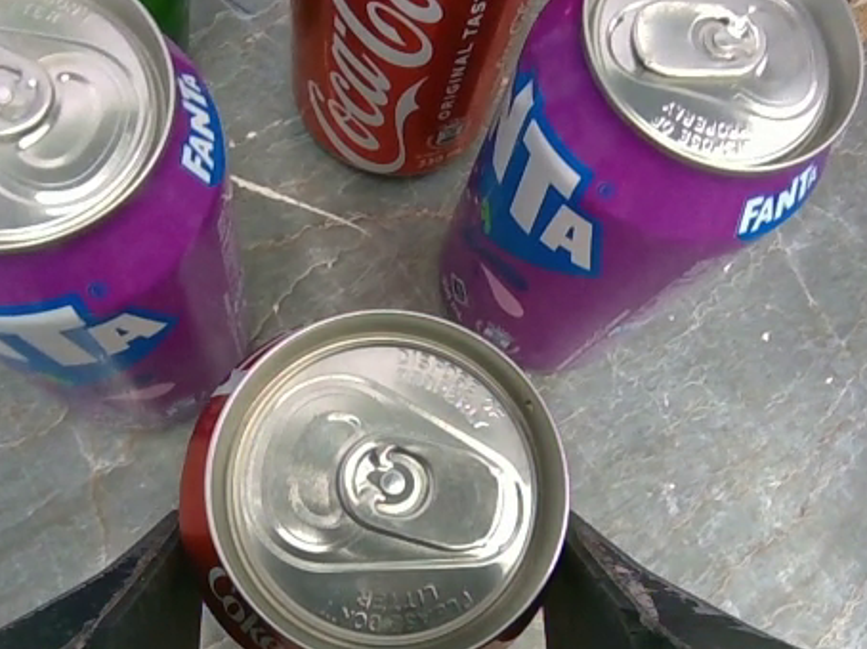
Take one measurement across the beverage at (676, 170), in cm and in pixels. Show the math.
Real span ≈ 6.0 cm
Endpoints: (503, 99), (788, 216)
Apparent span = √((788 - 503)² + (216 - 99)²) = 308 px
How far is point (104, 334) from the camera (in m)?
0.135
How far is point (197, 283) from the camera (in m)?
0.142
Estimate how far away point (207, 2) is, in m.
0.249
